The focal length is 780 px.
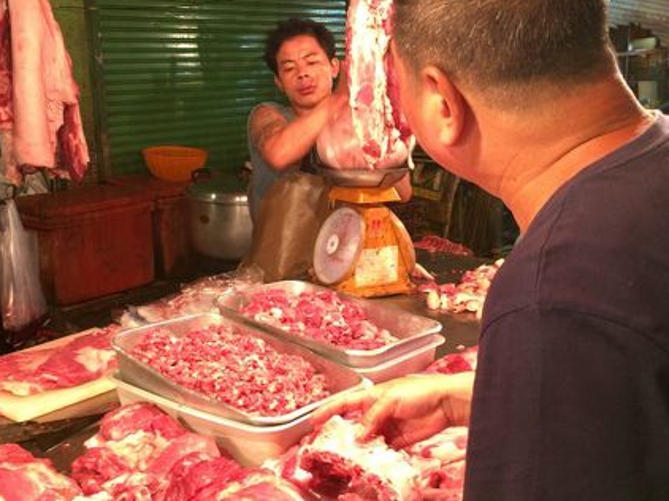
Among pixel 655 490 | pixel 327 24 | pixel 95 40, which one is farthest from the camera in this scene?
pixel 327 24

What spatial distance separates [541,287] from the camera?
1073mm

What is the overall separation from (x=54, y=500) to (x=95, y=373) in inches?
37.8

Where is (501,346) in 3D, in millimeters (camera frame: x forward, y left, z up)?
(1103, -237, -136)

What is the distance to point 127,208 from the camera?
629 cm

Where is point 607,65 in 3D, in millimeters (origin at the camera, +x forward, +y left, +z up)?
(1254, -429, 289)

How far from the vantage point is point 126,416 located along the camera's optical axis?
2312 mm

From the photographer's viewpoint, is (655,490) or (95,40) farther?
(95,40)

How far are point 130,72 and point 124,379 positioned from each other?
17.8 ft

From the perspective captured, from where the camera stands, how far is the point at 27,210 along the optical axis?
5.86 meters

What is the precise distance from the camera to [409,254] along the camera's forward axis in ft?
12.3

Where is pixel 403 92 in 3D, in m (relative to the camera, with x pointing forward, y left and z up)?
(1.43, -0.12, 0.29)

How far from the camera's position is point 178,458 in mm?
2119

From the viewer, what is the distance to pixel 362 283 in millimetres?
3588

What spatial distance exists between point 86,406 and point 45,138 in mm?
1882

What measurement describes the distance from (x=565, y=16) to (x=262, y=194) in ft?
12.4

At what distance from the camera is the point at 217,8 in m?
7.96

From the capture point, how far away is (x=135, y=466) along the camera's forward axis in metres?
2.15

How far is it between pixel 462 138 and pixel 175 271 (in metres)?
5.81

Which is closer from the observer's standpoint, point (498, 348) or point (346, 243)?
point (498, 348)

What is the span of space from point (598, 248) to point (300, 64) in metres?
3.34

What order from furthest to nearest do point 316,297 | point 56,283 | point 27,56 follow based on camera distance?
point 56,283
point 27,56
point 316,297

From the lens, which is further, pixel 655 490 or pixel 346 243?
pixel 346 243
